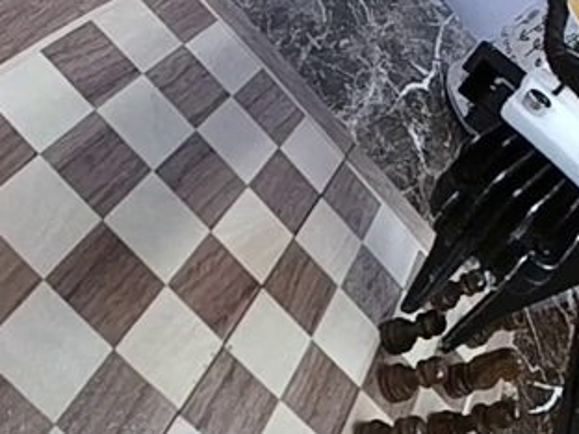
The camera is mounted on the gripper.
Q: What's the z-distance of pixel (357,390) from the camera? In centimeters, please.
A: 24.3 centimeters
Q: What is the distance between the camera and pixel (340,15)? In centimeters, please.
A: 42.1 centimeters
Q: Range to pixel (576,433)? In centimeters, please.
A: 39.8 centimeters
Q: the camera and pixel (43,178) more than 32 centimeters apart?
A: nope
